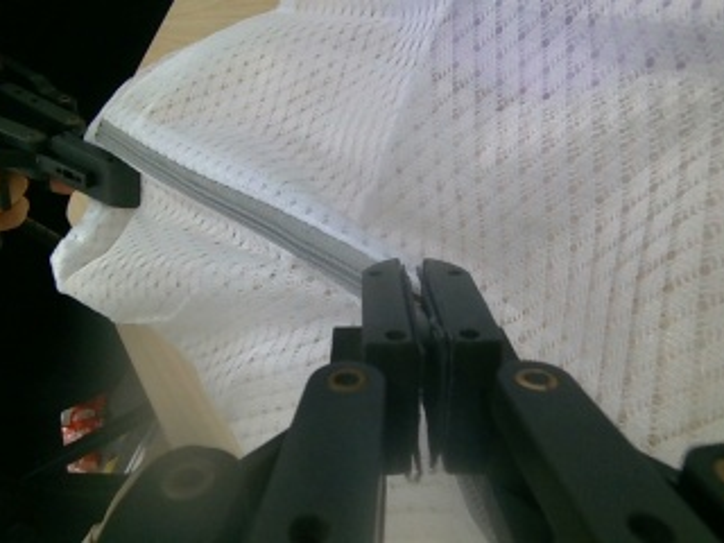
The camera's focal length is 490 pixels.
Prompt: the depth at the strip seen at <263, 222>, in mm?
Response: 169

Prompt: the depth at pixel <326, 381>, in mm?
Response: 68

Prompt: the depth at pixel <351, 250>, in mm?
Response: 137

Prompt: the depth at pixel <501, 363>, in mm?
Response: 74

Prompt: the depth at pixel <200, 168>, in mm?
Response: 179

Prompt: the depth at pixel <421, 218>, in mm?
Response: 165

